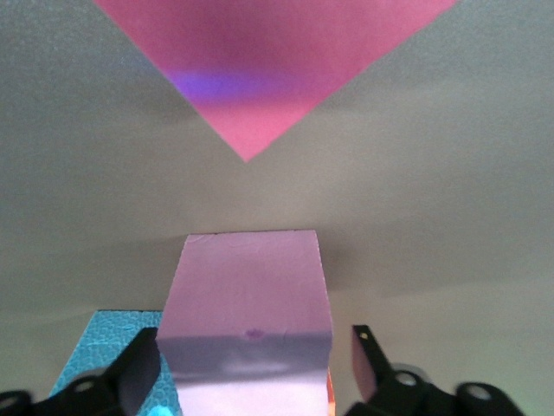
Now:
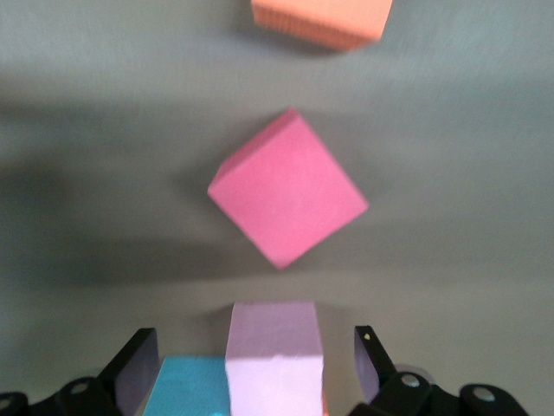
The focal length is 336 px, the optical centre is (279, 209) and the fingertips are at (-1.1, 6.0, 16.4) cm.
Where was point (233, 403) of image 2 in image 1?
[181, 397]
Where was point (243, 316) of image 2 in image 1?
[200, 253]
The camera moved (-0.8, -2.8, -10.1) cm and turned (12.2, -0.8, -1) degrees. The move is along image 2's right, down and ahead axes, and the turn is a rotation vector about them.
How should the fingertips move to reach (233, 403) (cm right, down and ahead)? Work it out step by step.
Same point in image 1: (181, 397)
Lens distortion: small
Without the rotation = (181, 397) rotated by (-12.2, 0.8, 1) degrees = (166, 502)
Shift in y = 502 - 403 = 99 px
Pixels from centre = 502 - 209 = 293 px
Depth = (focal length * move down - pixels from centre * move ahead) / shift = (336 * (-2.8) - 293 * (-10.1)) / 99 = (-940.8 - (-2959.3)) / 99 = 2018.5 / 99 = 20.4 cm
Right of the camera = (x - centre x) * depth / focal length = (233 - 279) * 20.4 / 336 = -2.8 cm
Down from the camera = (y - centre y) * depth / focal length = (403 - 209) * 20.4 / 336 = 11.8 cm
From the fingertips = (right, down, depth) - fingertips = (-2.8, 11.8, 20.4) - (-1.1, 6.0, 16.4) = (-1.7, 5.8, 4.0) cm
Between the fingers? no
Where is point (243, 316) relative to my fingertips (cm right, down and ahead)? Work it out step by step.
Same point in image 1: (200, 253)
Lens distortion: small
Without the rotation = (200, 253) rotated by (-12.2, 0.8, 1) degrees = (200, 327)
Shift in x = 200 - 243 = -43 px
Pixels from centre = 200 - 279 = -79 px
Depth = (focal length * move right - pixels from centre * move ahead) / shift = (336 * (-0.8) - (-79) * (-10.1)) / (-43) = (-268.8 - 797.9) / (-43) = -1066.7 / (-43) = 24.8 cm
Right of the camera = (x - centre x) * depth / focal length = (243 - 279) * 24.8 / 336 = -2.7 cm
Down from the camera = (y - centre y) * depth / focal length = (316 - 209) * 24.8 / 336 = 7.9 cm
From the fingertips = (right, down, depth) - fingertips = (-2.7, 7.9, 24.8) - (-1.1, 6.0, 16.4) = (-1.6, 1.9, 8.4) cm
Between the fingers? no
